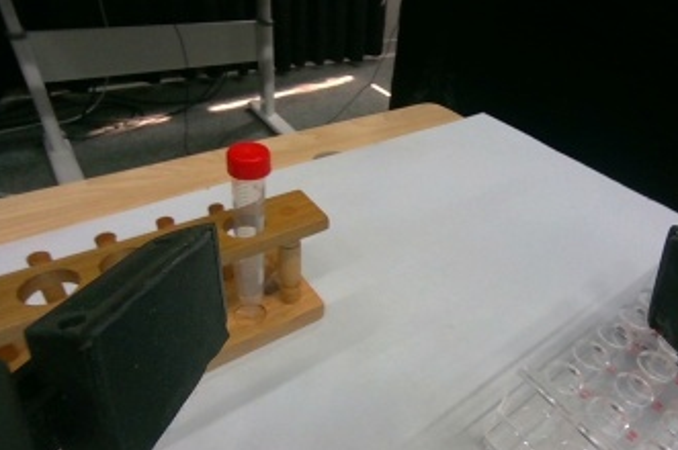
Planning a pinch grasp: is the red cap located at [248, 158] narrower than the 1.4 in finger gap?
yes

